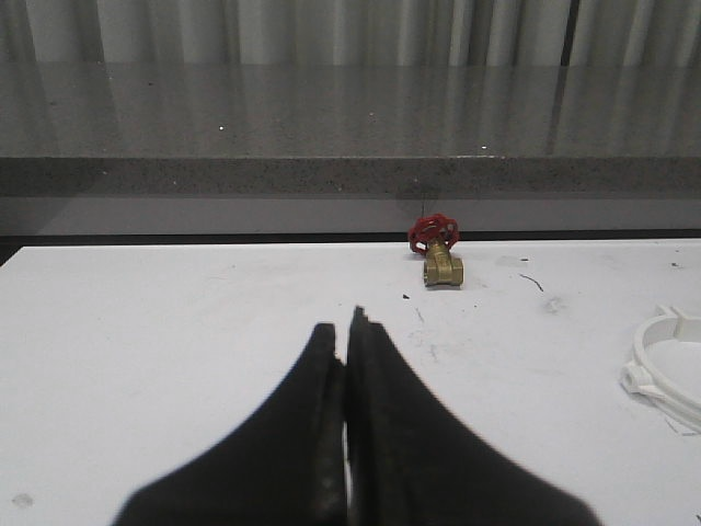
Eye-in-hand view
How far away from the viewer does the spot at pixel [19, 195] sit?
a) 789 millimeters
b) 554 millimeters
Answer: b
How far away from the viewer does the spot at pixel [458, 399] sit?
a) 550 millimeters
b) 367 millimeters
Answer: b
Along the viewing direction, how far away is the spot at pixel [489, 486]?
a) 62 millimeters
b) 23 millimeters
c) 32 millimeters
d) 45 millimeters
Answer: a
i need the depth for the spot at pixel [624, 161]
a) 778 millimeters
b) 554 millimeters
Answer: b
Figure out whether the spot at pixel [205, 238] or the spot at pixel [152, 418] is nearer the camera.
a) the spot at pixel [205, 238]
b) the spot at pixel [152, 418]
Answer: b
